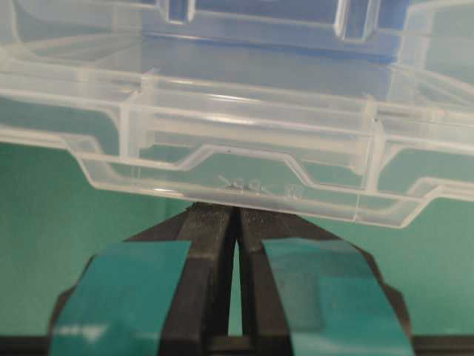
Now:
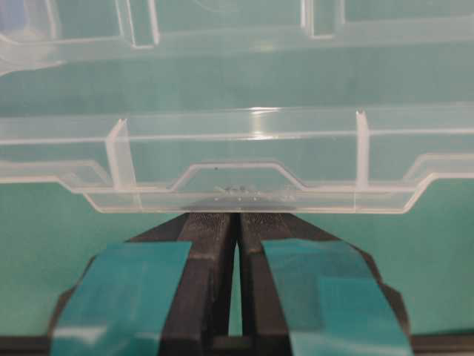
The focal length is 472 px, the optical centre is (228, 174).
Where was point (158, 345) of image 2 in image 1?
on the gripper
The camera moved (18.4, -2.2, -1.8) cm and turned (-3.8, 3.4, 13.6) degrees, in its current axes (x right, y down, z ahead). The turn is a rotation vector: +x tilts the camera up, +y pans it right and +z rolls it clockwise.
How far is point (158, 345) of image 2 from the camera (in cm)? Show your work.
In image 1: it moves with the camera, so can't triangulate
Depth by eye ≈ 6.4 cm
